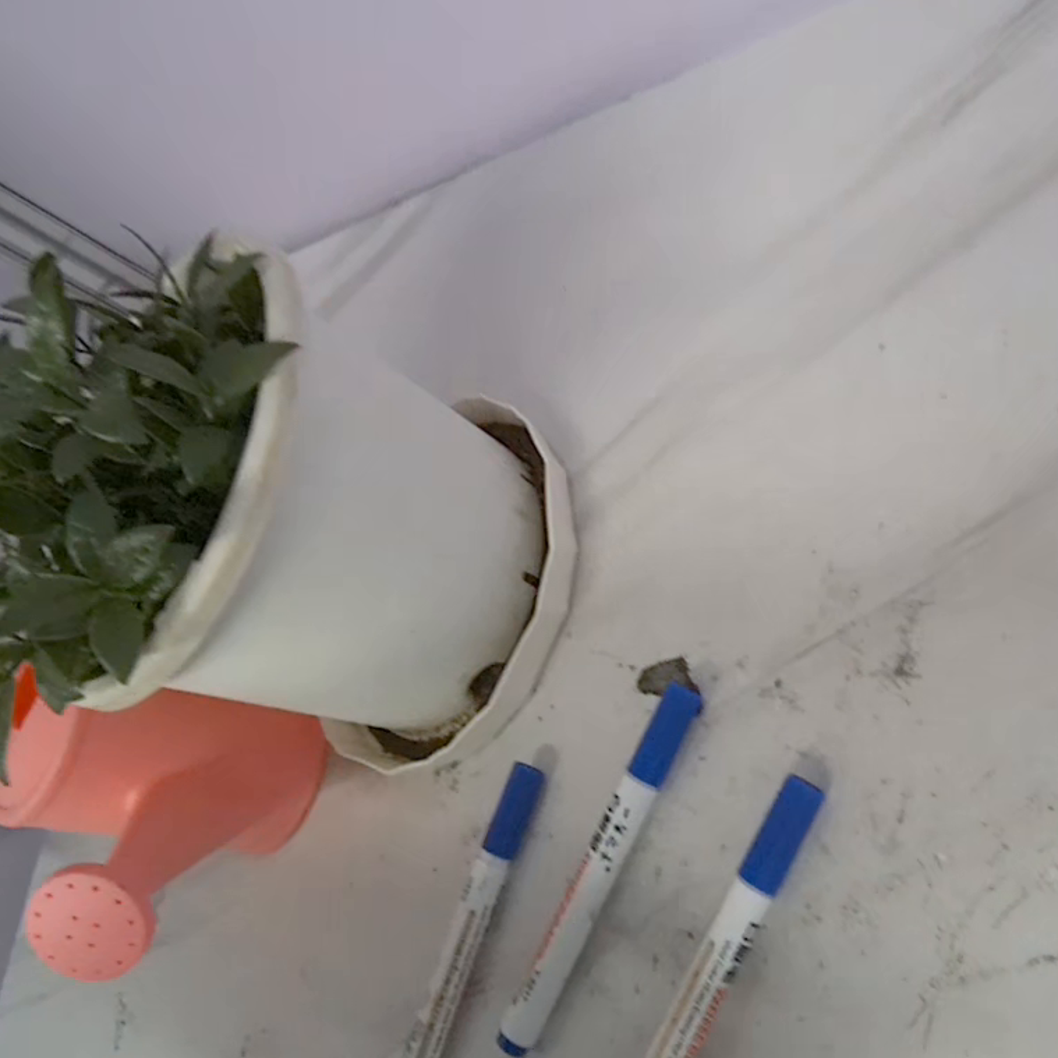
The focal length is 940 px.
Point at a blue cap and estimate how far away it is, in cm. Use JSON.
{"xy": [799, 802], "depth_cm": 28.8}
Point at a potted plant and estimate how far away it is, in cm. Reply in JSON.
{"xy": [213, 510], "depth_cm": 29.3}
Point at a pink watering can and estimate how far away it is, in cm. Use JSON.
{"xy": [186, 772], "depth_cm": 40.0}
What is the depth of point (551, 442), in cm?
42.0
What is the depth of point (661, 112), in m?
0.433
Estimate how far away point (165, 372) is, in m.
0.269
